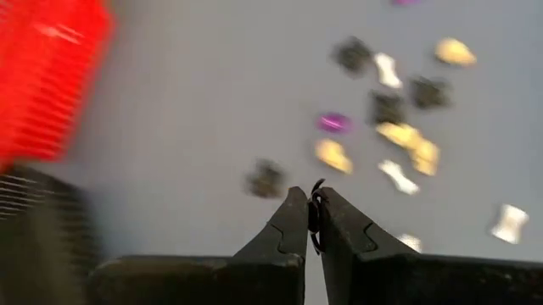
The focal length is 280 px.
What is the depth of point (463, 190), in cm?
20.1
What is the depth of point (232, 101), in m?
0.216
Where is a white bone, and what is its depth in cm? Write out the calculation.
Position in the image: (405, 186)
Edge pixels: (384, 161), (412, 193)
Span in the image = √((412 - 384)² + (193 - 161)²) = 43 px
True span ≈ 3.1 cm
Depth = focal length · true span / span in the image = 280 · 3.1 / 43 = 20.2 cm
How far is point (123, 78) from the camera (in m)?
0.220
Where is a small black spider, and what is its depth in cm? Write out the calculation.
Position in the image: (353, 54)
Edge pixels: (344, 67), (363, 43)
Span in the image = √((363 - 344)² + (67 - 43)²) = 31 px
True span ≈ 2.6 cm
Depth = focal length · true span / span in the image = 280 · 2.6 / 31 = 23.5 cm
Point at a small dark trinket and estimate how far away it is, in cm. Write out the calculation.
Position in the image: (428, 89)
Edge pixels: (413, 94), (444, 90)
Span in the image = √((444 - 413)² + (94 - 90)²) = 31 px
True span ≈ 2.5 cm
Depth = focal length · true span / span in the image = 280 · 2.5 / 31 = 22.6 cm
